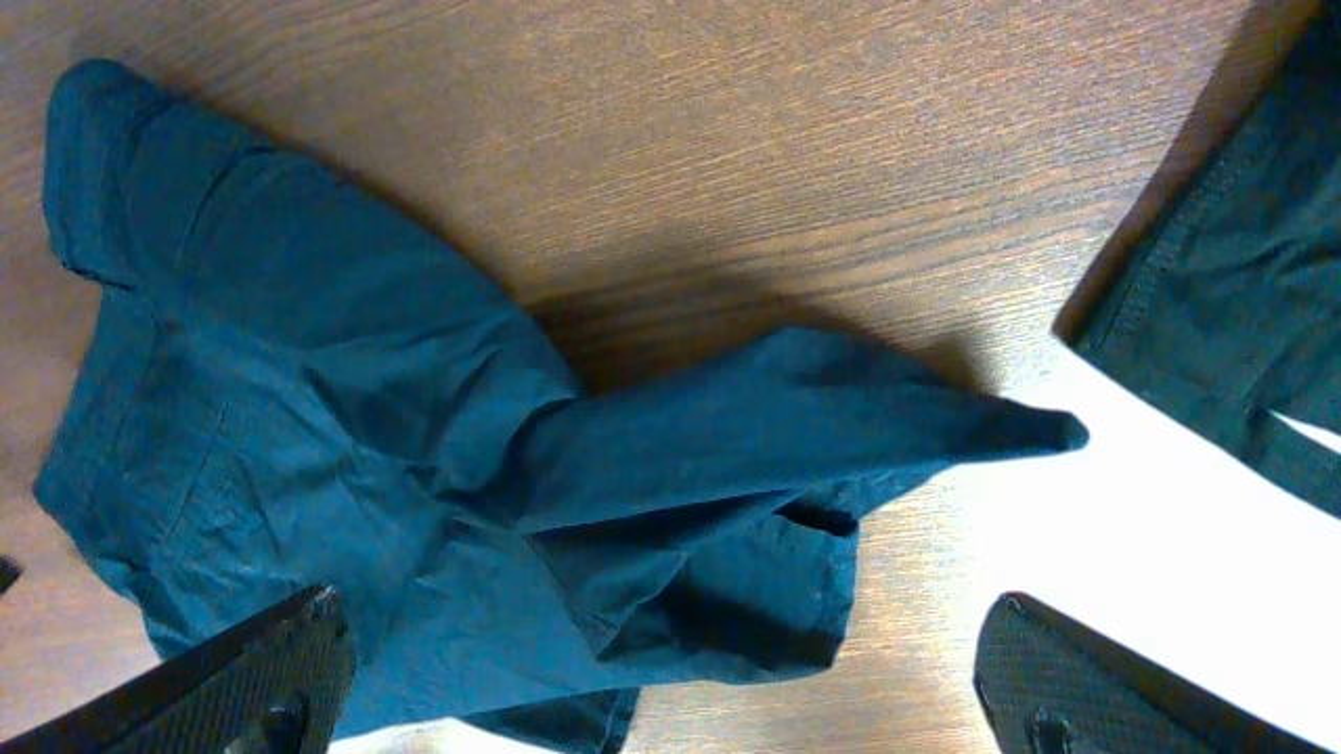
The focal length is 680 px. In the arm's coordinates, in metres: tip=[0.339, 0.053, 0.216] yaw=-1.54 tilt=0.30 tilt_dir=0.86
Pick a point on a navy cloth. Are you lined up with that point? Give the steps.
Navy cloth: at (338, 430)
Going straight down, the gripper lands at: (770, 357)
Offset right in the image ≈ -0.214 m
Offset up in the image ≈ -0.050 m
Image right, in the arm's axes = (cos(yaw), sin(yaw)) = (cos(-1.54), sin(-1.54)) = (0.031, -1.000)
Image up, in the arm's axes = (-sin(yaw), cos(yaw)) = (1.000, 0.031)
Move = offset right × image right + offset up × image up = -0.214 × (0.031, -1.000) + (-0.050) × (1.000, 0.031) = (-0.057, 0.212) m
Goal = tip + move = (0.339, 0.053) + (-0.057, 0.212) = (0.282, 0.265) m
Distance to move = √((-0.057)² + 0.212²) = 0.220 m
Lined up (within 0.02 m)? 0.220 ≥ 0.02, so no
